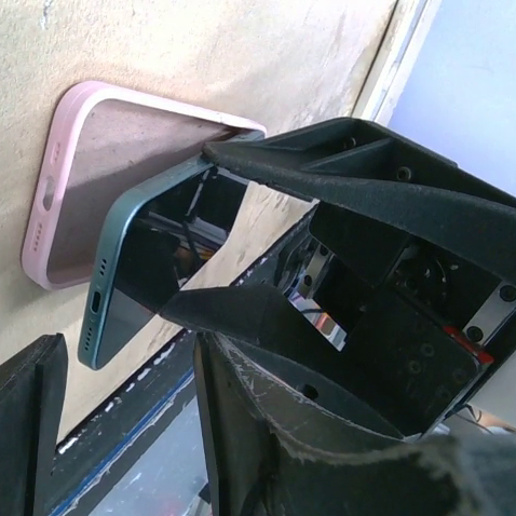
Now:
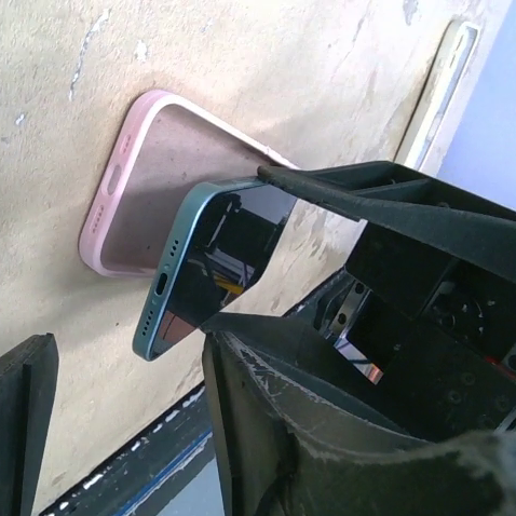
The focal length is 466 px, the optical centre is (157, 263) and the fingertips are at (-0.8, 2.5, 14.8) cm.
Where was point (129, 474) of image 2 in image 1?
[102, 434]
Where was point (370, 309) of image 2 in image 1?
[334, 271]
